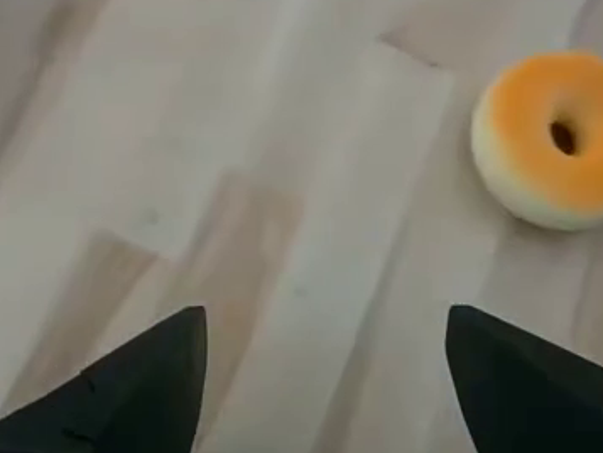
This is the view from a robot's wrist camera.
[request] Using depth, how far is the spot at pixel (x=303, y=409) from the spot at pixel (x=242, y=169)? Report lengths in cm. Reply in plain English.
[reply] The estimated distance from the spot at pixel (x=242, y=169) to the spot at pixel (x=303, y=409) is 11.3 cm.
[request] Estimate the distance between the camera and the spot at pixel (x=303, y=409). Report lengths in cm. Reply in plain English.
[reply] In camera coordinates, the spot at pixel (x=303, y=409) has a depth of 24.3 cm.
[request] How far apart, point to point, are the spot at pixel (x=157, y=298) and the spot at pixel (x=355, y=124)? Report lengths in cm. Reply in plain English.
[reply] The spot at pixel (x=355, y=124) lies at a distance from the spot at pixel (x=157, y=298) of about 12.5 cm.
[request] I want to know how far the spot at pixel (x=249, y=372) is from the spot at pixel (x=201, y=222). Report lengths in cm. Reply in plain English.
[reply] Measured in 3D, the distance from the spot at pixel (x=249, y=372) to the spot at pixel (x=201, y=222) is 7.2 cm.
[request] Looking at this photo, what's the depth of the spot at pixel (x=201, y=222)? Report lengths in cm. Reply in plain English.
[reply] The depth at the spot at pixel (x=201, y=222) is 25.3 cm.
